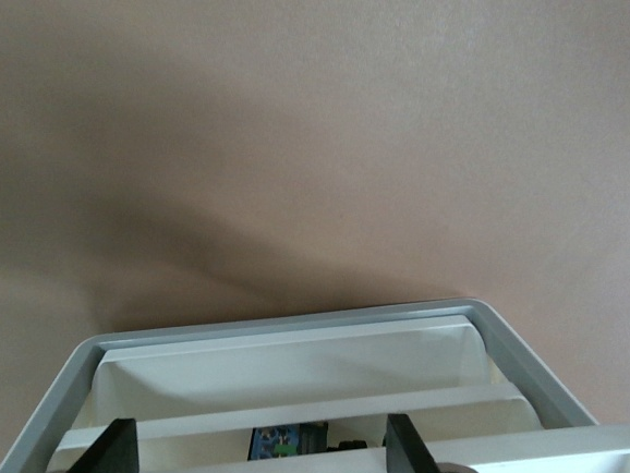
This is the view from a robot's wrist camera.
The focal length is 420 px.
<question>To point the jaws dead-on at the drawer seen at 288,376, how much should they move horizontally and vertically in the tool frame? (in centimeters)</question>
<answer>0.8cm right, 2.4cm down.</answer>
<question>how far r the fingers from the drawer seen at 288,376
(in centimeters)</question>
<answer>Approx. 12.5cm.</answer>
